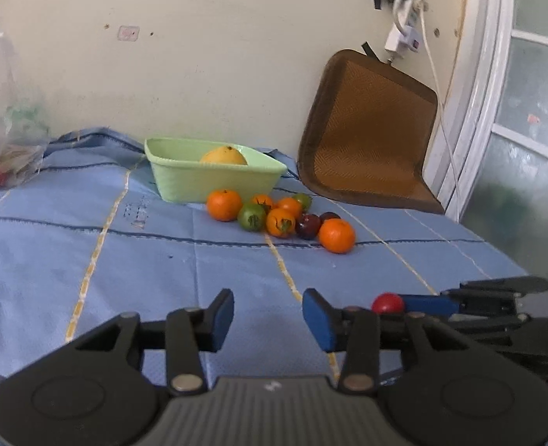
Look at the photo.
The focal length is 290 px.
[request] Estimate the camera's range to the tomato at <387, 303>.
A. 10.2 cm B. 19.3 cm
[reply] B
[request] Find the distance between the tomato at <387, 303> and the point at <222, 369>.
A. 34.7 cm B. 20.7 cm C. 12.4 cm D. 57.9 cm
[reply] C
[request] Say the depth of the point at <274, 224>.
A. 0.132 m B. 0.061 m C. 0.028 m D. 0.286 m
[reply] D
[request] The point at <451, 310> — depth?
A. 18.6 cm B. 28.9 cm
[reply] A
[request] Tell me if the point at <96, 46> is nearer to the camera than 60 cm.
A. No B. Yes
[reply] B
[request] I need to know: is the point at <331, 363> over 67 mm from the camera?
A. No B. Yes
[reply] B
